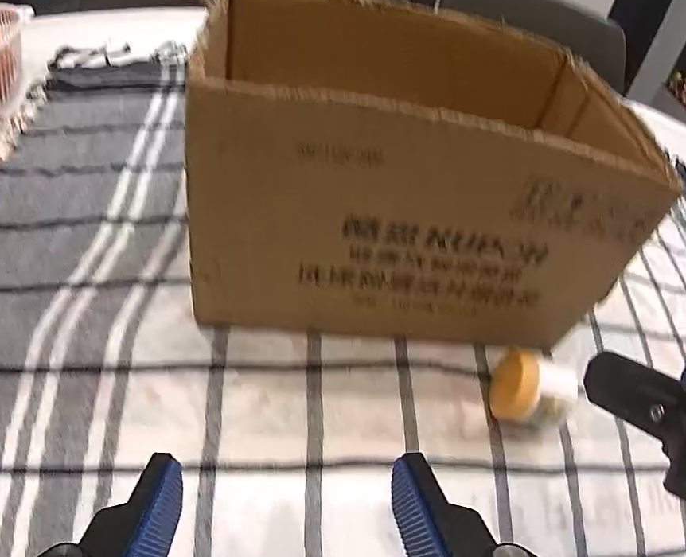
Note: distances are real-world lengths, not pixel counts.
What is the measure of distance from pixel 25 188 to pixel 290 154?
256 millimetres

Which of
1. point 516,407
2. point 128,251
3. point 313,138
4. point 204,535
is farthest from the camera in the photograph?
point 128,251

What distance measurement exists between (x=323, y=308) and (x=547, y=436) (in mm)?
156

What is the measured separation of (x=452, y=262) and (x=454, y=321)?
53 mm

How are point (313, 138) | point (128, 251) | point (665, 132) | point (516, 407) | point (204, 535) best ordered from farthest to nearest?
point (665, 132), point (128, 251), point (516, 407), point (204, 535), point (313, 138)

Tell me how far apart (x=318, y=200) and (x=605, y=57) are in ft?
2.61

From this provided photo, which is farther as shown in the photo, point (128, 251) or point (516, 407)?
point (128, 251)

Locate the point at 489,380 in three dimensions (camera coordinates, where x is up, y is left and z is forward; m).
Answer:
(-0.060, -0.090, 0.284)

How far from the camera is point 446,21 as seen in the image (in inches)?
10.76

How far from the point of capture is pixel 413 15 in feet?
0.89

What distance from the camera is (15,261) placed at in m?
0.27

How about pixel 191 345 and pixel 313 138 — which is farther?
pixel 191 345

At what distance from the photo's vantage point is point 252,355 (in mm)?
263

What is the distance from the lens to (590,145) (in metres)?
0.28

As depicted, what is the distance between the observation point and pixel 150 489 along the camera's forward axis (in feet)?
0.29

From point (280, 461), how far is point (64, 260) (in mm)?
188

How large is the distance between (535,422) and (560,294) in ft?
0.24

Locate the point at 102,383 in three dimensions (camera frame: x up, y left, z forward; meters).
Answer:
(-0.054, 0.127, 0.233)

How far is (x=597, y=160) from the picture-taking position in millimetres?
184

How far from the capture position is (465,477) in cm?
24.1

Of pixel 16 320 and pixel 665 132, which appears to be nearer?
pixel 16 320

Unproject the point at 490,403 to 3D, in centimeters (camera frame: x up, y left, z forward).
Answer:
(-7.0, -8.7, 26.9)

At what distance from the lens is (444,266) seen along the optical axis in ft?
0.77
